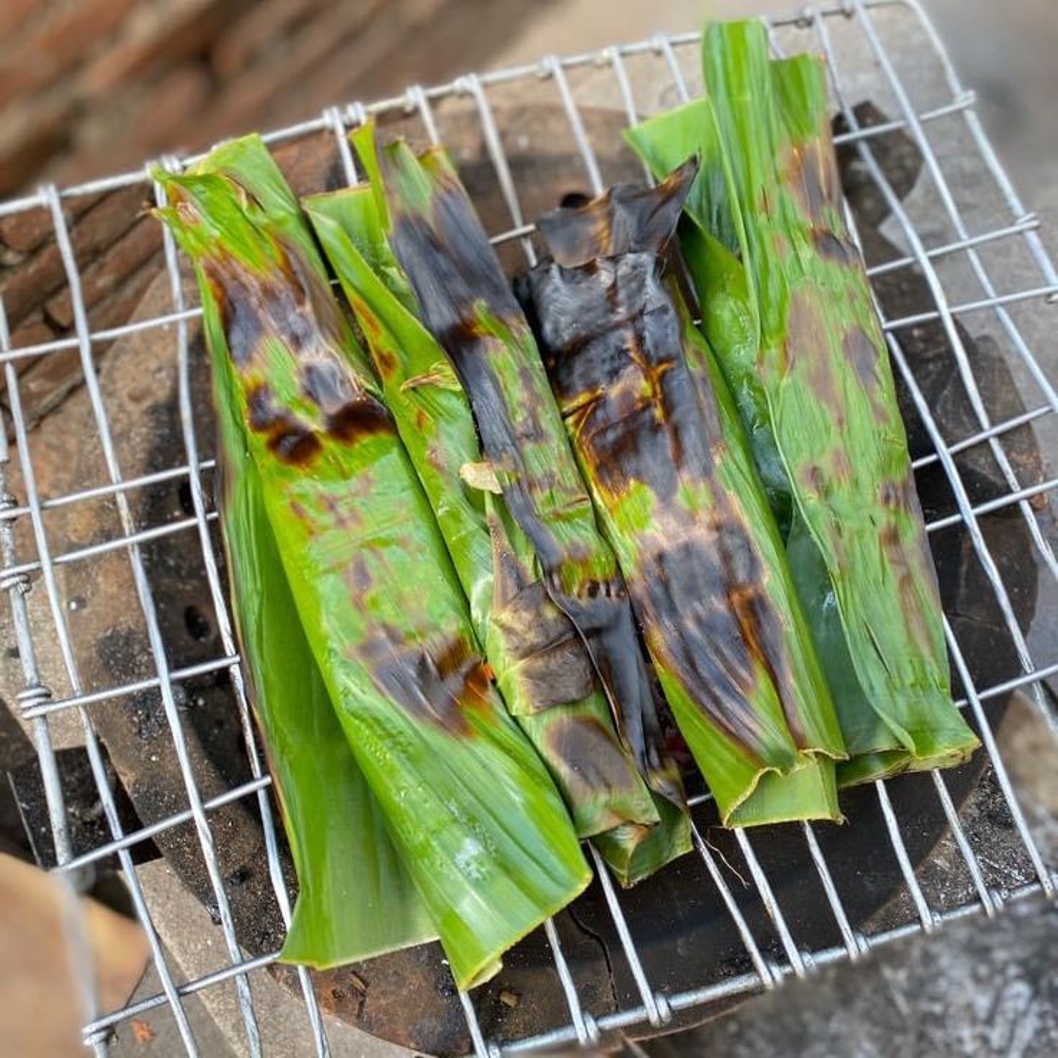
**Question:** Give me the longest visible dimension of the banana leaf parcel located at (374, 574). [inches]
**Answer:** 9.1in.

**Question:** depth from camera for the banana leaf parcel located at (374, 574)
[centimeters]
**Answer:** 41.9cm.

